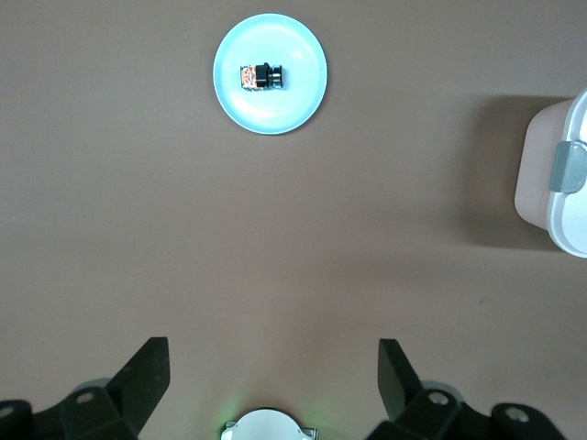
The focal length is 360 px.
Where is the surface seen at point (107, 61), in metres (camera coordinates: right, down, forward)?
(-0.318, -0.273, 0.594)

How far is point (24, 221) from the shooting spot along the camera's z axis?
2.149ft

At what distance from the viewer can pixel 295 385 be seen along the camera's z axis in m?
0.70

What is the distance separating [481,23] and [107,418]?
690 millimetres

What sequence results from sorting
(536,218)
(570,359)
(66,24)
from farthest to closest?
1. (570,359)
2. (66,24)
3. (536,218)

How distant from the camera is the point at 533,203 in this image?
1.773 feet

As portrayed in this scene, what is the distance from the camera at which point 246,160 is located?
61.8cm

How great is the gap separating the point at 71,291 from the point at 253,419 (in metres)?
0.44

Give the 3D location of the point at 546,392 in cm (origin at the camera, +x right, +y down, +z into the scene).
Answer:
(48.5, 32.8, 68.5)

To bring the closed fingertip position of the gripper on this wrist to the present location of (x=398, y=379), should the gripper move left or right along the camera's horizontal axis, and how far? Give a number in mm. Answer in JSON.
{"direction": "right", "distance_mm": 45}

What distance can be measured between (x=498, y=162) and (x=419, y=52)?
0.749ft

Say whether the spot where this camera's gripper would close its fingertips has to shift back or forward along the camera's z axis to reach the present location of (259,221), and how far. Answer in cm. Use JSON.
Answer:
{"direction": "forward", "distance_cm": 47.4}

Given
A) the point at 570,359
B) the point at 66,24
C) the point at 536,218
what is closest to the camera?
the point at 536,218

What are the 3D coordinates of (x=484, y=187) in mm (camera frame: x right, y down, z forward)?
(326, -63, 612)

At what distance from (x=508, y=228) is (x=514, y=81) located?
0.813 ft

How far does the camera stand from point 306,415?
717mm

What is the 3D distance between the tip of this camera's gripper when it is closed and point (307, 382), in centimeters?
59.4

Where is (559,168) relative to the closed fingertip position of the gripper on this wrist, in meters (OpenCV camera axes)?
(0.349, -0.134, 0.290)

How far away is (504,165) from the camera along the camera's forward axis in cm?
60.3

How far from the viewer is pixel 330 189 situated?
2.043ft

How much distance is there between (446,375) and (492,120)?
47.9cm

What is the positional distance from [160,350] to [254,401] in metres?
0.65

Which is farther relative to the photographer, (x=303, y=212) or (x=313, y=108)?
(x=303, y=212)

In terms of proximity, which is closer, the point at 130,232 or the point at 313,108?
the point at 313,108

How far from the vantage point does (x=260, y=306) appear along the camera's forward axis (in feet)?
2.20

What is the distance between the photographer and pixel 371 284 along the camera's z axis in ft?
2.15

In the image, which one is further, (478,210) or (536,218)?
(478,210)
